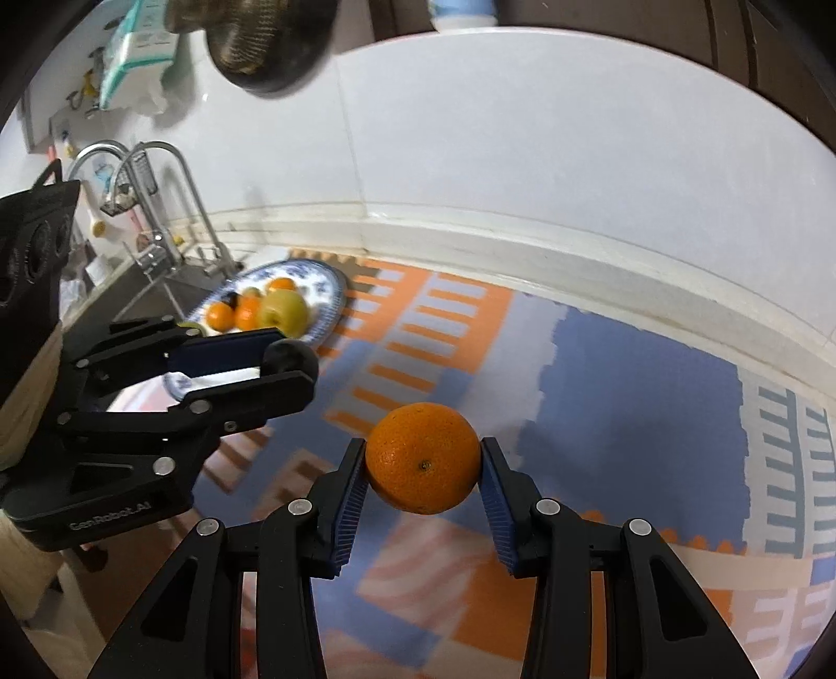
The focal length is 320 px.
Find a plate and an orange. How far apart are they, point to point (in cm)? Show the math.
Plate: pixel (317, 281), depth: about 32.4 cm
Orange: pixel (422, 451), depth: about 10.0 cm
Offset in the image plane: about 15.8 cm
Depth offset = 32.4 - 10.0 = 22.4 cm
Total distance = sqrt(offset in the image plane^2 + depth offset^2) = sqrt(15.8^2 + 22.4^2) = 27.4 cm
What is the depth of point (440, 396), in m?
0.222
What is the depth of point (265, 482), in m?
0.186
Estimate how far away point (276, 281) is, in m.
0.303
